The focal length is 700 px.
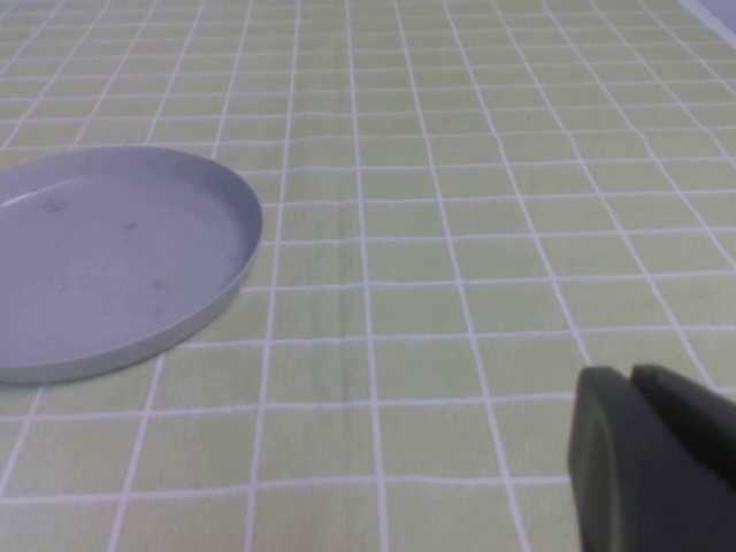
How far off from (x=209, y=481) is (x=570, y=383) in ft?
0.547

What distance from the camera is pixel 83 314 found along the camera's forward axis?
35.7cm

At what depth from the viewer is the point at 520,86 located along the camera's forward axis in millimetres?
577

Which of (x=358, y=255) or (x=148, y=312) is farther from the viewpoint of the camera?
(x=358, y=255)

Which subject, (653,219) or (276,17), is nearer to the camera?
(653,219)

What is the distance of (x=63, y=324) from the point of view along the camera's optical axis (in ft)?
1.151

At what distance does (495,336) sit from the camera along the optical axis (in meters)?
0.348

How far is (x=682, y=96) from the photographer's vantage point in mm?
565

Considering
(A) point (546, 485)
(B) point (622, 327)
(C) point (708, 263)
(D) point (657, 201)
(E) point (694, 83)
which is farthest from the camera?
(E) point (694, 83)

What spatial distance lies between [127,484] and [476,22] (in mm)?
577

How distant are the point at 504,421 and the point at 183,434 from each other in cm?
13.9

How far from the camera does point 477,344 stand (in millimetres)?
344

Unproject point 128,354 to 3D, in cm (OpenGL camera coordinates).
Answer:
(-10.9, -2.9, -32.1)

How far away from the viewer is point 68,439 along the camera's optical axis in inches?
11.73

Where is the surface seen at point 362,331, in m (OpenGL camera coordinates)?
(-0.002, -0.020, -0.349)

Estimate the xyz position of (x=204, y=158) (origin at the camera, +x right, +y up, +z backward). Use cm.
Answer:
(-10.3, 8.5, -44.5)

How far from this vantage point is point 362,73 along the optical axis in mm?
600

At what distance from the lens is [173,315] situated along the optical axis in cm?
35.5

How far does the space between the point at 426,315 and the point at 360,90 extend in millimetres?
280

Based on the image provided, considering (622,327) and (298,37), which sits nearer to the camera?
(622,327)

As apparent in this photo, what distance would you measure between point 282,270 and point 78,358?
0.119 m

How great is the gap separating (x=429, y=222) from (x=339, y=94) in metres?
0.193

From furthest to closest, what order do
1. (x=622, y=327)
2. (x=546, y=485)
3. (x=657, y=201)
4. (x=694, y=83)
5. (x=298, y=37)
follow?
(x=298, y=37)
(x=694, y=83)
(x=657, y=201)
(x=622, y=327)
(x=546, y=485)
